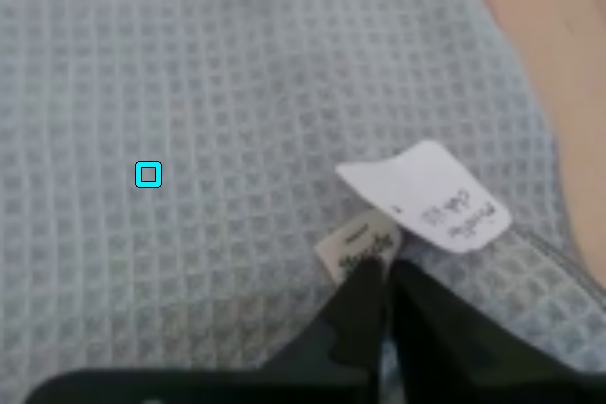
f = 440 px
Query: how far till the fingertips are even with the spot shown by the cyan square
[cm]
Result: 2.3 centimetres.
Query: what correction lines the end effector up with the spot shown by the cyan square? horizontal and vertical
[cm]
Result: 6.4 centimetres to the left and 2.2 centimetres up.
